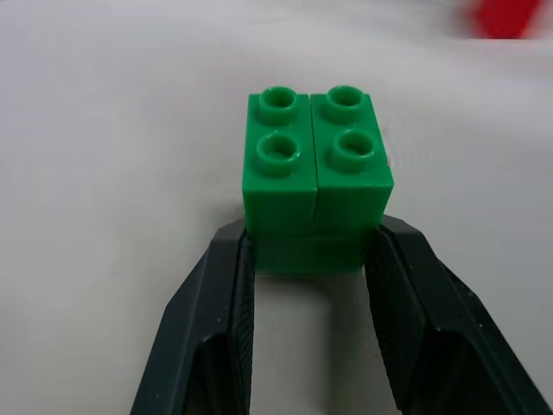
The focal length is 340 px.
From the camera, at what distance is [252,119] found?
0.287 feet

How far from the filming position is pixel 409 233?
0.263 feet

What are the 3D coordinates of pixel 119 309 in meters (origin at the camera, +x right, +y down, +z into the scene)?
(-0.043, 0.028, 0.093)

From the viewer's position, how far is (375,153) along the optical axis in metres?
0.07

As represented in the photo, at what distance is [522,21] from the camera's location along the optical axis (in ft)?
0.57

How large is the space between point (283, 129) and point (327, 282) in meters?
0.04

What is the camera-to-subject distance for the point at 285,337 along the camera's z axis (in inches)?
3.43

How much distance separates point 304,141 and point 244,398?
0.192 ft

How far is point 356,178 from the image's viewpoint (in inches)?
2.92

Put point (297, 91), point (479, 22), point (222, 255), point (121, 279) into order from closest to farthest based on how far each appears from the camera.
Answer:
point (222, 255) → point (121, 279) → point (297, 91) → point (479, 22)

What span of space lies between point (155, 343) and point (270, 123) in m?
0.06

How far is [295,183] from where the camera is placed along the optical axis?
0.07 meters

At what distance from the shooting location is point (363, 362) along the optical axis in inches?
3.32

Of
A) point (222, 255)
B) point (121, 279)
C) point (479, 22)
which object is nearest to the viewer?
point (222, 255)

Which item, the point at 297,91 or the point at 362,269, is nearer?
the point at 362,269

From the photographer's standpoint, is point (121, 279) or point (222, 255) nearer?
point (222, 255)

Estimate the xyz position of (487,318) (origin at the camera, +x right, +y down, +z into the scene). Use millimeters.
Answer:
(39, 20, 62)

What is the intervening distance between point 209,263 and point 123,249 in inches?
1.75

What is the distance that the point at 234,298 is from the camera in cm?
6.6

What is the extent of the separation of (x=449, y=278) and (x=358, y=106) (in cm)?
4.5

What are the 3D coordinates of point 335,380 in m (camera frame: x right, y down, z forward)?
(0.015, 0.042, 0.083)

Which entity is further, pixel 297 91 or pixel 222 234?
pixel 297 91
